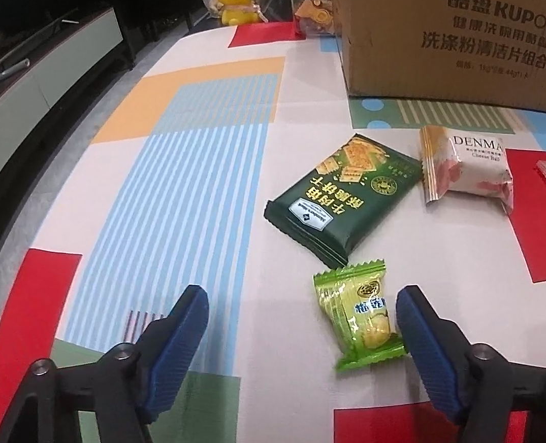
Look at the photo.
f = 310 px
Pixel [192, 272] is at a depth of 15 centimetres.
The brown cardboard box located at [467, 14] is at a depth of 15 centimetres.
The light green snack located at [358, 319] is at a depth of 11 centimetres.
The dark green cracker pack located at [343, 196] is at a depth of 15 centimetres.
